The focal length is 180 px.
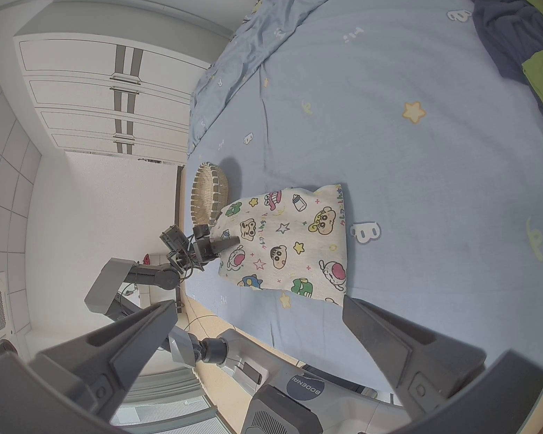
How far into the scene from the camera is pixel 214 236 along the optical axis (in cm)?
44.2

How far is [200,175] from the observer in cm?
70.8

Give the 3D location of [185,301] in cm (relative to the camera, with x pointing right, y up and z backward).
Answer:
(-149.1, -149.6, -279.0)

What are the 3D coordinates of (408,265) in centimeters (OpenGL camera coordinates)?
(19.1, -6.6, -21.4)

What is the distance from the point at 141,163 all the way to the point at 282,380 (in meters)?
3.536

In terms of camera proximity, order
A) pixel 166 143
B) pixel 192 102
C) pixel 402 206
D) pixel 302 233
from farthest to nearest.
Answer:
pixel 166 143 → pixel 192 102 → pixel 302 233 → pixel 402 206

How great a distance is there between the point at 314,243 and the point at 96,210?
342.2 cm

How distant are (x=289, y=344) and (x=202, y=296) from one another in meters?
0.575

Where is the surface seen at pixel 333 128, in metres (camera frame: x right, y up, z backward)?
(0.121, 0.168, -0.320)

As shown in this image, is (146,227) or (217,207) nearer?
(217,207)

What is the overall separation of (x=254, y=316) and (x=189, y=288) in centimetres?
68.3

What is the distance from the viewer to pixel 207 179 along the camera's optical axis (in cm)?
72.2

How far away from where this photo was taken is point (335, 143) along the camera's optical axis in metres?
0.316

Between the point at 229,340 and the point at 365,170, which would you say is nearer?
the point at 365,170

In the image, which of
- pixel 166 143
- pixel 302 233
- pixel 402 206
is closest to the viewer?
pixel 402 206

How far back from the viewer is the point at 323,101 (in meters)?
0.336

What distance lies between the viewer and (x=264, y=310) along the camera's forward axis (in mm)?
436

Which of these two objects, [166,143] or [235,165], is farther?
[166,143]

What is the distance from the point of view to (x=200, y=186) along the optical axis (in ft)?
2.421

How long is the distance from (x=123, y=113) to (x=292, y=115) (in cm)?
168.6

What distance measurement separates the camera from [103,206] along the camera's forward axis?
2211 mm

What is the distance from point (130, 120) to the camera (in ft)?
4.122

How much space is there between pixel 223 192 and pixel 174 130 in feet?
5.021
